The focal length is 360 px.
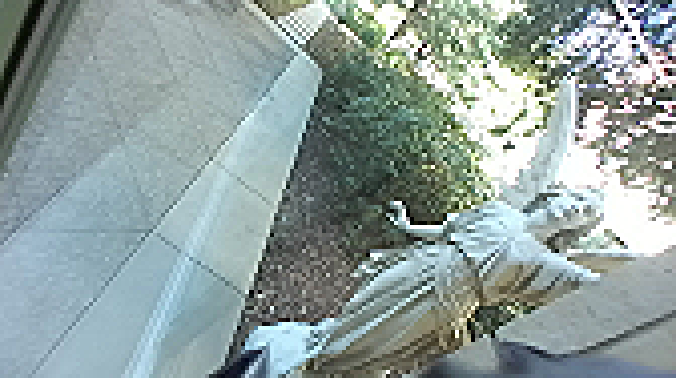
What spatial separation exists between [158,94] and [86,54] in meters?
0.338

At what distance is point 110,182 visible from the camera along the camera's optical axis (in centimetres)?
138.6

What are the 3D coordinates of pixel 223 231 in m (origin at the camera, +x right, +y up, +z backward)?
(-0.528, -0.198, -1.691)

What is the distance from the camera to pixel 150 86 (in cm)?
186.4

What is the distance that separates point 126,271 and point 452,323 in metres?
1.076

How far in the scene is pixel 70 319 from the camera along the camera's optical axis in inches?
40.82

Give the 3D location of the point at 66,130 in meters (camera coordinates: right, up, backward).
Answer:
(-1.014, 0.219, -1.359)

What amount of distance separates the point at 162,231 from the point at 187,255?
136 millimetres

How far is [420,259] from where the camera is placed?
3.283 ft

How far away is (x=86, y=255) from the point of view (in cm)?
116.8

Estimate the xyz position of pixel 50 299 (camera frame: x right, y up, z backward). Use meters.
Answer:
(-0.806, -0.313, -1.019)

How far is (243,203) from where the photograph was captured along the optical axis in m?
1.894

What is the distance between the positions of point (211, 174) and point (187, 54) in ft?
3.037

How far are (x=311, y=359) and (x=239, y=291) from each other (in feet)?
2.179

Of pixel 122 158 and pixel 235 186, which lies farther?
pixel 235 186

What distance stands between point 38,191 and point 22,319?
418 mm

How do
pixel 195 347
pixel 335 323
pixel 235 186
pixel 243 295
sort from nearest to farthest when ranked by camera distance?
pixel 335 323 → pixel 195 347 → pixel 243 295 → pixel 235 186

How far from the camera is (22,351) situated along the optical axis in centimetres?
91.4

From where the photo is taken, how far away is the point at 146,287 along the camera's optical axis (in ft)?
4.190

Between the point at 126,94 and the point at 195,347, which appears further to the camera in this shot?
the point at 126,94

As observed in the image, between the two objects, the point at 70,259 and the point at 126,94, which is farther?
the point at 126,94

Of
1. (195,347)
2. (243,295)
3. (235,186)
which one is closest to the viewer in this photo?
(195,347)

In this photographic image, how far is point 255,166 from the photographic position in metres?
2.135
